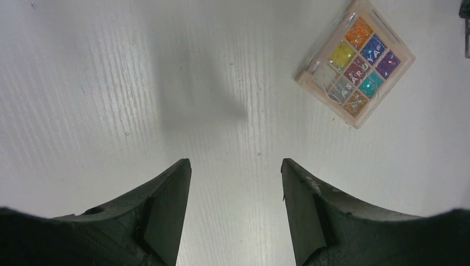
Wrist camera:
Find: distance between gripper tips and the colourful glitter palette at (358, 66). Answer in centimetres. About 12.0 cm from the colourful glitter palette at (358, 66).
